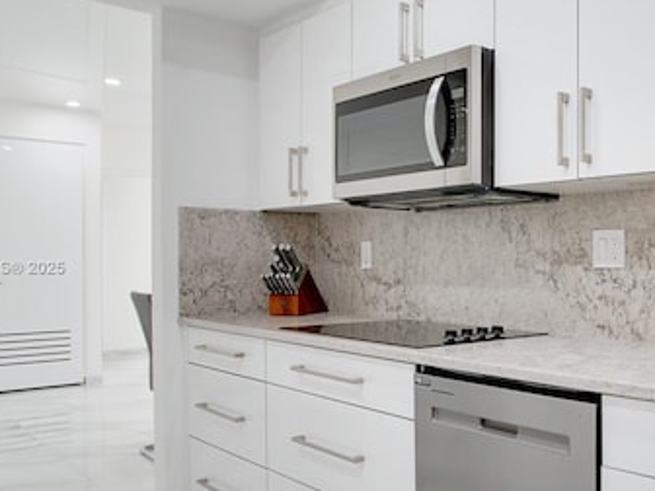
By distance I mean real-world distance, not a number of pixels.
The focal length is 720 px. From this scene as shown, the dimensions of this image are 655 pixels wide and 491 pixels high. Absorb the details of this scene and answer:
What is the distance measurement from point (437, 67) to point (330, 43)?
0.74 meters

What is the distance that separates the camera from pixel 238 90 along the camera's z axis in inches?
131

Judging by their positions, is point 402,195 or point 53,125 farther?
point 53,125

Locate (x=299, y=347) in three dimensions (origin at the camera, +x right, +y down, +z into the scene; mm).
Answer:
(-86, 337, 2404)

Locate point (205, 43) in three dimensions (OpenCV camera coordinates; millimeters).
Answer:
(-506, -862, 3242)

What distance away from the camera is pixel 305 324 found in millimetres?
2773

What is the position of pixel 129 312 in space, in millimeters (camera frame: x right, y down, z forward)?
(-2312, 811, 9062)

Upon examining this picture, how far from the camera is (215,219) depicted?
3232 millimetres

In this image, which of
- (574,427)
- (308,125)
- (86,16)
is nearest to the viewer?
(574,427)

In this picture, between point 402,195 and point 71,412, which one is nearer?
point 402,195

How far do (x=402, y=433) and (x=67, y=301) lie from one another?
5.12m

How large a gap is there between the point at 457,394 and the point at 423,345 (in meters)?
0.26

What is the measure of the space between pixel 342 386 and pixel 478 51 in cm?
109

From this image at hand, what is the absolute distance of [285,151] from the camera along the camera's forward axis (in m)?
3.15

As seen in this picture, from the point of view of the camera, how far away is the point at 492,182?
7.04ft

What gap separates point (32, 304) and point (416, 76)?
492cm

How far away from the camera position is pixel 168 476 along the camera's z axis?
3096 millimetres

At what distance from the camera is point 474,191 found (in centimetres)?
220

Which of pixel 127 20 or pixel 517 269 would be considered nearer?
pixel 517 269

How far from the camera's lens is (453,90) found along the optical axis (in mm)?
2196

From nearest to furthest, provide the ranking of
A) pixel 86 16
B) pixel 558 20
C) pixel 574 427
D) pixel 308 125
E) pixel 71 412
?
pixel 574 427
pixel 558 20
pixel 308 125
pixel 86 16
pixel 71 412

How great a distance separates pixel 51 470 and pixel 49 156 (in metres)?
3.20

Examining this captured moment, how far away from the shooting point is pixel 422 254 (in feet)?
9.41
